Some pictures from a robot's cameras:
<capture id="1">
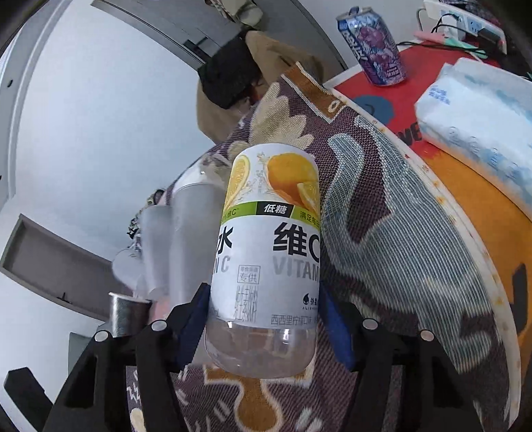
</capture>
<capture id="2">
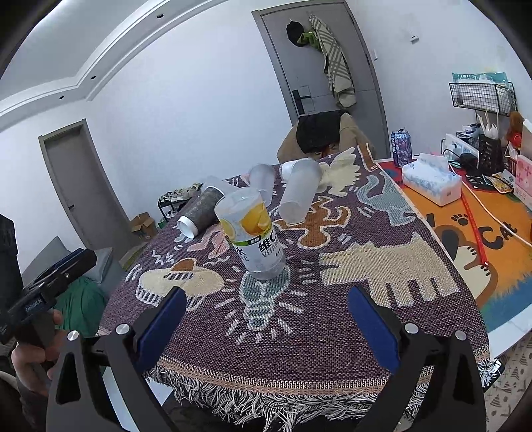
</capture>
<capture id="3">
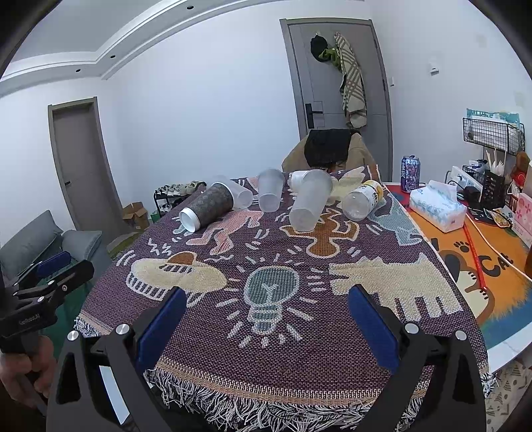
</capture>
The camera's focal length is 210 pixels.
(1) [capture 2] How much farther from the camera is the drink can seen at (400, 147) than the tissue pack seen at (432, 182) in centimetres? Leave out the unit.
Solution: 15.9
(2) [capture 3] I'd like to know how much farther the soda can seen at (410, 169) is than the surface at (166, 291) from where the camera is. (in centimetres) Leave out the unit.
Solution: 18.1
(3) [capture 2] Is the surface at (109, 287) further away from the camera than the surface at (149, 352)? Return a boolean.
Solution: true
